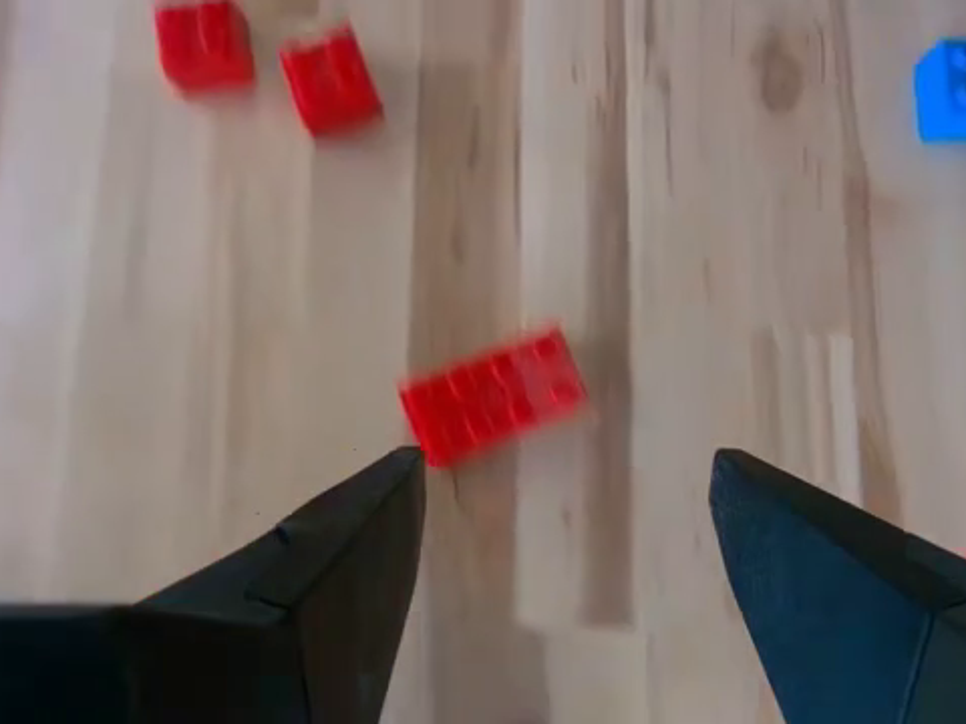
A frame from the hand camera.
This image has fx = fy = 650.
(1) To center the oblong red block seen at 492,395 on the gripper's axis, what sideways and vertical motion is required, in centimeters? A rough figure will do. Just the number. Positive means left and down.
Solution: 2, 4
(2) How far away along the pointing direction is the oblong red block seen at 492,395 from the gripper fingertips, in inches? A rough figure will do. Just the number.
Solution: 5
